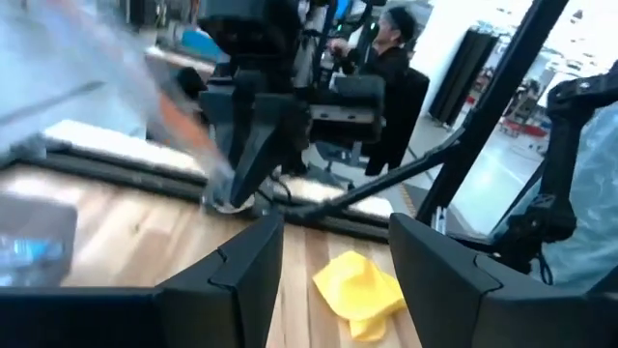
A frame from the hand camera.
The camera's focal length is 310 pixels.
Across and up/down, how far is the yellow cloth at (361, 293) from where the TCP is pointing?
right 63 mm, down 262 mm
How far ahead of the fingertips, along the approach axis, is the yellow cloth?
276 mm
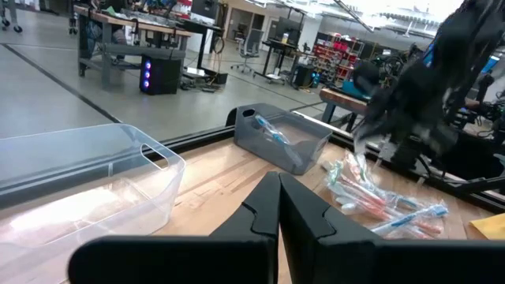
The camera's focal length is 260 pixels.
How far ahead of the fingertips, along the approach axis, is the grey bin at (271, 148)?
402 mm
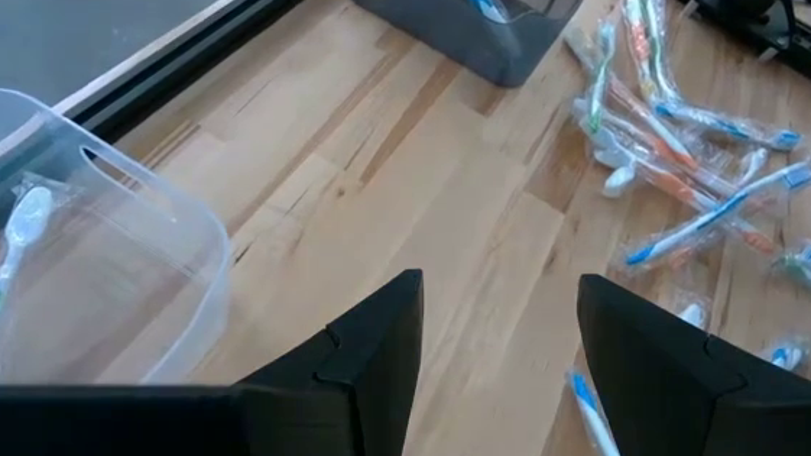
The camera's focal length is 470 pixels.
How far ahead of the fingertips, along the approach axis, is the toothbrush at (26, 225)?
111 mm
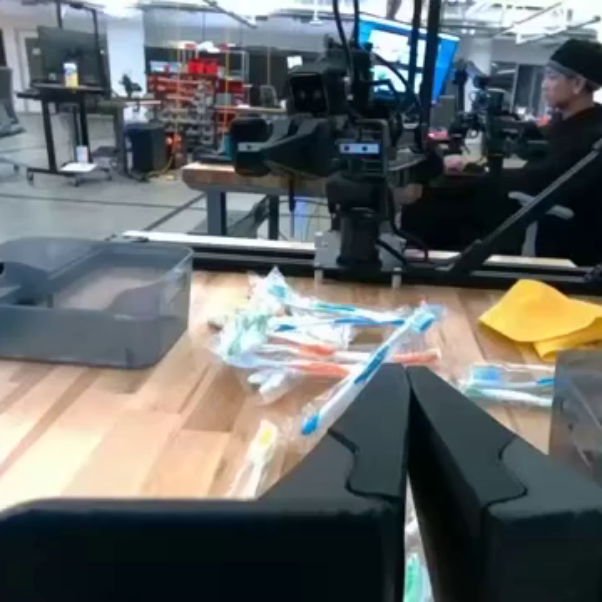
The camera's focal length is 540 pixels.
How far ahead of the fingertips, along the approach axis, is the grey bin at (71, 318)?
339 mm
